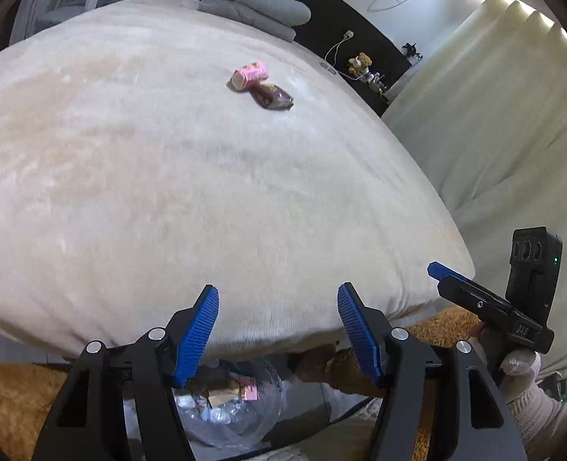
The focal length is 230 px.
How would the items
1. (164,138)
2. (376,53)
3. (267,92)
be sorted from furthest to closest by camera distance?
(376,53) > (267,92) > (164,138)

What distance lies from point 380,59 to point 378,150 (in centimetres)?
191.1

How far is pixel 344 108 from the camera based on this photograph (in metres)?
0.59

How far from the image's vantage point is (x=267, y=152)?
25.4cm

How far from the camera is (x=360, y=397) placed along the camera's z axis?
2.180 feet

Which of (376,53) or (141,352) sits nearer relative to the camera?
(141,352)

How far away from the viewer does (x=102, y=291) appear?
108mm

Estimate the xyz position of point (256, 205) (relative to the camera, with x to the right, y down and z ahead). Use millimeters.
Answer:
(-25, -23, 213)

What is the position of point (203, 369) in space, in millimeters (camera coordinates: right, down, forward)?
(-188, 325, 454)

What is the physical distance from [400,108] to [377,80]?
1.344 feet

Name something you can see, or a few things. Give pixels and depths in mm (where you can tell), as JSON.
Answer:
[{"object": "pink wrapper", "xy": [249, 76], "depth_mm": 287}, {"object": "cream bed cover", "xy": [165, 190], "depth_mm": 166}, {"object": "dark brown wrapper", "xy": [274, 97], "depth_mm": 304}, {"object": "pale curtain", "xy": [505, 130]}, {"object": "clear plastic bag", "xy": [237, 410]}]

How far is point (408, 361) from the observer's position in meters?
0.06

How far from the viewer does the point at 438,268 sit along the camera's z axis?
0.752 feet

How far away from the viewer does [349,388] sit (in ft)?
1.37

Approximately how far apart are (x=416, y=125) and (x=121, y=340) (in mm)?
2060

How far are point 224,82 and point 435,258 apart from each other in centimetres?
51.6

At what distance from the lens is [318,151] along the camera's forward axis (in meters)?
0.31

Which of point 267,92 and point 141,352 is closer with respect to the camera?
point 141,352
